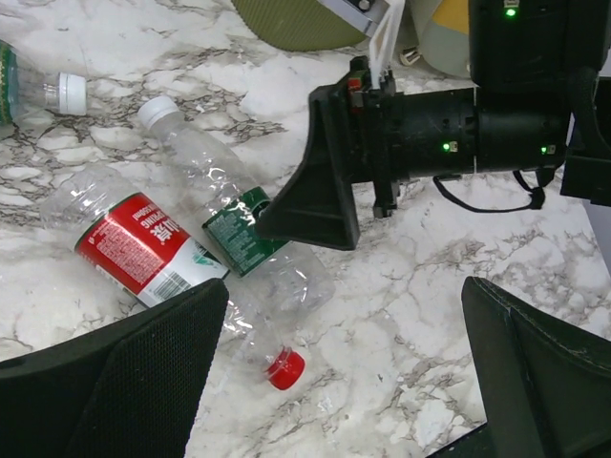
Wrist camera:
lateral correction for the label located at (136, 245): left
